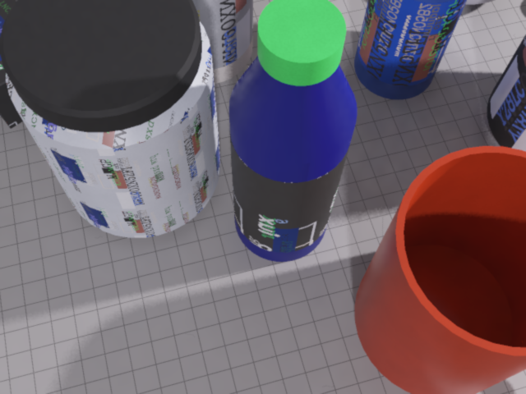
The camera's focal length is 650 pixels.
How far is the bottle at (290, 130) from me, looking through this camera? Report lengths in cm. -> Estimated at 24.4 centimeters.
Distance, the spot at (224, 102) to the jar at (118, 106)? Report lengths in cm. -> Just about 15.5 centimeters.
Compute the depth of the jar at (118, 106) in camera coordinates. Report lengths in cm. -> The depth is 25.2 centimeters.
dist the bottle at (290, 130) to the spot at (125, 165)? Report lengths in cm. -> ~8.0 centimeters
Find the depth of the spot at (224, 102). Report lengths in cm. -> That's 40.2 centimeters.
